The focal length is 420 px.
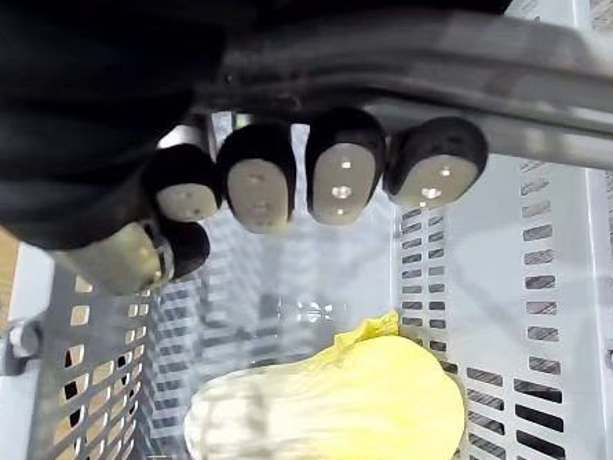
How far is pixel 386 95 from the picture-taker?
84 mm

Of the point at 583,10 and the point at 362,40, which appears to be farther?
the point at 583,10

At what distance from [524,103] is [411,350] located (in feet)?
0.745

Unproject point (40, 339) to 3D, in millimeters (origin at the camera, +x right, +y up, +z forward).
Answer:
(-93, -38, 137)

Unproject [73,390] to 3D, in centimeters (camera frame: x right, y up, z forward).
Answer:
(-10.4, -7.2, 17.7)

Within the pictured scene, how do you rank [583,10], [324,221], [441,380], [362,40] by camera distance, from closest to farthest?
1. [362,40]
2. [324,221]
3. [583,10]
4. [441,380]

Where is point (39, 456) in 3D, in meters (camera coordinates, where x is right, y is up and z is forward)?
(-0.096, -0.082, 0.141)

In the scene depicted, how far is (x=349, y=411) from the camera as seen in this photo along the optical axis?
274 millimetres

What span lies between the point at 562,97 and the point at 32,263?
16.0 cm

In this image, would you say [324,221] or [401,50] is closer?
[401,50]

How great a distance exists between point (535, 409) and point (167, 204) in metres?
0.218

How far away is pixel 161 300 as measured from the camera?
0.347 metres

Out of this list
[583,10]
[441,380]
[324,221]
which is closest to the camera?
[324,221]

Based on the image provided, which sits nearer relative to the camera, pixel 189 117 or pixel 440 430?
pixel 189 117

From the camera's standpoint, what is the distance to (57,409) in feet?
0.500

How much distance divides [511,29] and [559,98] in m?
0.020

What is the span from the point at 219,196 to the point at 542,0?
8.09 inches

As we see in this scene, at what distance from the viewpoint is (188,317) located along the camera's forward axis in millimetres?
346

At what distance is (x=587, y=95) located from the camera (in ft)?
0.272

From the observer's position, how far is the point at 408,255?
1.138 ft

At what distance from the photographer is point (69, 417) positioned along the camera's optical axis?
0.568ft

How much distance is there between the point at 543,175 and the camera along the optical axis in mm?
219

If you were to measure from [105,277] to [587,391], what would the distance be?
0.201 meters
